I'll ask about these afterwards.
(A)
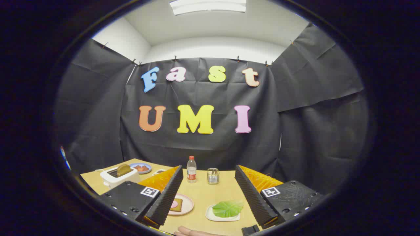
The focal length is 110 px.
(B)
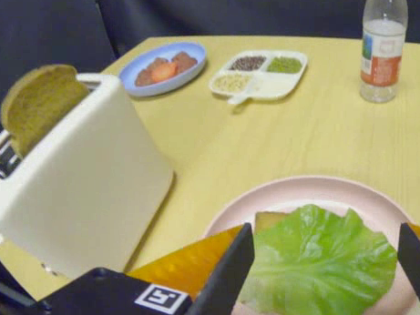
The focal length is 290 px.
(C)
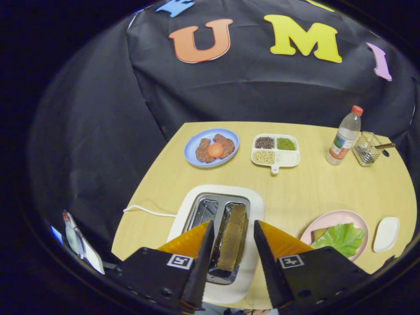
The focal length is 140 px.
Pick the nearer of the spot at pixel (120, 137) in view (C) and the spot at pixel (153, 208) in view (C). The spot at pixel (153, 208) in view (C)
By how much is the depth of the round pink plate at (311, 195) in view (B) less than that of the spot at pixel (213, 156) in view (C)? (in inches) 7.1 inches
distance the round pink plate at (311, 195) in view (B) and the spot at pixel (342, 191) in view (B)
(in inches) 1.2 inches
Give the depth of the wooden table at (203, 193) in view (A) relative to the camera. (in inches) 17.9 inches
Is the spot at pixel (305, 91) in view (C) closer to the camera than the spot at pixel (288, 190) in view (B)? No
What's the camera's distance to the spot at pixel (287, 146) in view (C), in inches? 16.7 inches
